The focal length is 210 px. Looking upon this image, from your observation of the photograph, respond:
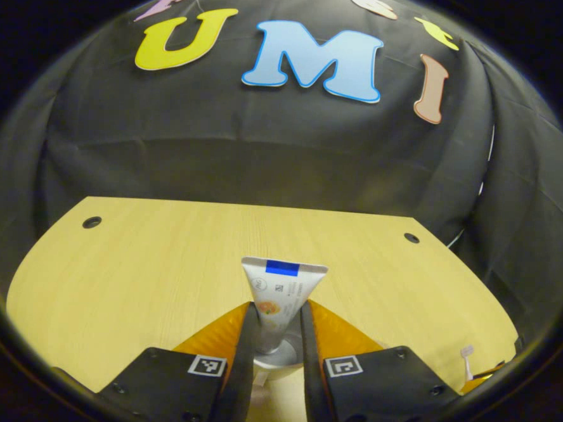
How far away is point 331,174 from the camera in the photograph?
63.3 cm

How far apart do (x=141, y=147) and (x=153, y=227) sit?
0.328 meters

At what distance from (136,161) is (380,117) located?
838 millimetres

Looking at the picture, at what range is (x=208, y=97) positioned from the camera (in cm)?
47.5

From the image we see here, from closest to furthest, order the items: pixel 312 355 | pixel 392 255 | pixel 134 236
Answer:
pixel 312 355 → pixel 134 236 → pixel 392 255

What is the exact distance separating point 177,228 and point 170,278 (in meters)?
0.182

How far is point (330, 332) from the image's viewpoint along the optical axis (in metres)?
0.098

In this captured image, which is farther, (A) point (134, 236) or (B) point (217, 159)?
(B) point (217, 159)

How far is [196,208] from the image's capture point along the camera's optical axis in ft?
1.856

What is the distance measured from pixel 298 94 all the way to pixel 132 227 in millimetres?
624

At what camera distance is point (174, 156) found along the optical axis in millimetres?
552

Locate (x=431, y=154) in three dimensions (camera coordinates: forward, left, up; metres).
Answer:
(0.615, -0.604, 0.264)

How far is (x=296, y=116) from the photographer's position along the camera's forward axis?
1.746ft

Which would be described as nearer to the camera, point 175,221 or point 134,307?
point 134,307

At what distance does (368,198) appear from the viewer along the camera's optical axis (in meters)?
0.690

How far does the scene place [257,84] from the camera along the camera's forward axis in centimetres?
47.2

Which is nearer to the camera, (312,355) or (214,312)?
(312,355)

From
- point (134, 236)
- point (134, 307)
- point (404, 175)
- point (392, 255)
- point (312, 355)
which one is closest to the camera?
point (312, 355)

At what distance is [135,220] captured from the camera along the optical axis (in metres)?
0.447

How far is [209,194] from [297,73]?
519 millimetres

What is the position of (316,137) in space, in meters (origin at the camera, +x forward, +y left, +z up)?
(0.569, -0.105, 0.254)

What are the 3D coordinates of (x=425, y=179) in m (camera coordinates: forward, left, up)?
(0.670, -0.595, 0.154)

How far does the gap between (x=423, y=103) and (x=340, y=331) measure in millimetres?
839
